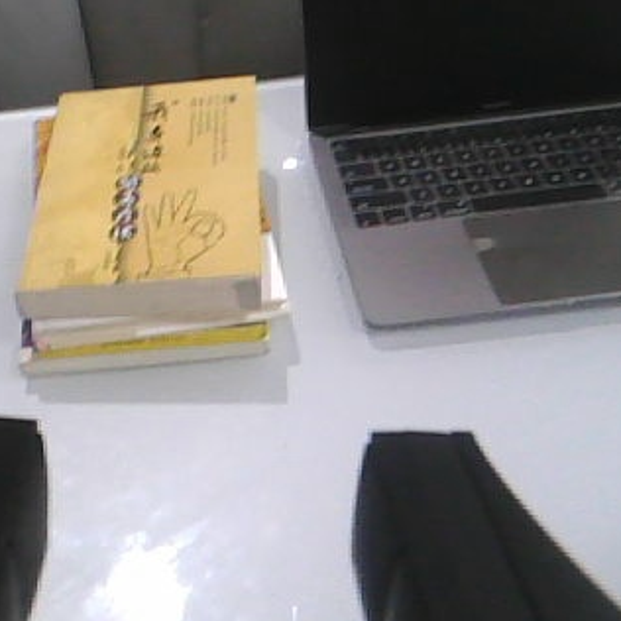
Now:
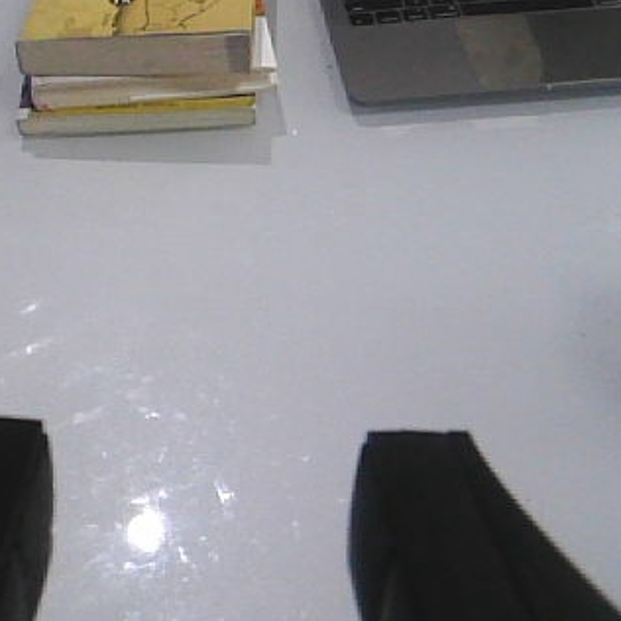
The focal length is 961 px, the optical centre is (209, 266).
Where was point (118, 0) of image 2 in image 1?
[119, 235]
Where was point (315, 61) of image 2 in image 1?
[324, 270]
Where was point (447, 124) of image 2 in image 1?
[467, 348]
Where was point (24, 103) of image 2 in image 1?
[26, 341]
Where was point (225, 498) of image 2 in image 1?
out of view
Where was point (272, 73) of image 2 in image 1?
[283, 304]
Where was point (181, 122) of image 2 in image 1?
[190, 357]
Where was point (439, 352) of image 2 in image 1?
out of view
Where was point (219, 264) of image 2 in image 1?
[241, 542]
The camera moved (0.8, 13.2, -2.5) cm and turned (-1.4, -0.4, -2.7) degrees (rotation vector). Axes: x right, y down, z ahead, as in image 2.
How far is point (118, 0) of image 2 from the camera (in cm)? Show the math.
In image 1: (119, 235)
Lens distortion: small
Corrected for the turn = (119, 235) rotated by (1.4, 0.4, 2.7) degrees = (128, 207)
Shift in y = 207 - 0 = 207 px
Pixels from centre = 207 - 266 = -59 px
Depth = (focal length * move down - pixels from centre * move ahead) / shift = (961 * 13.2 - (-59) * (-2.5)) / 207 = (12685.2 - 147.5) / 207 = 12537.7 / 207 = 60.6 cm
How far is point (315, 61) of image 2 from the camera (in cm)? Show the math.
In image 1: (324, 270)
Lens distortion: small
Corrected for the turn = (324, 270) rotated by (1.4, 0.4, 2.7) degrees = (331, 252)
Shift in y = 252 - 61 = 191 px
Pixels from centre = 252 - 266 = -14 px
Depth = (focal length * move down - pixels from centre * move ahead) / shift = (961 * 13.2 - (-14) * (-2.5)) / 191 = (12685.2 - 35) / 191 = 12650.2 / 191 = 66.2 cm
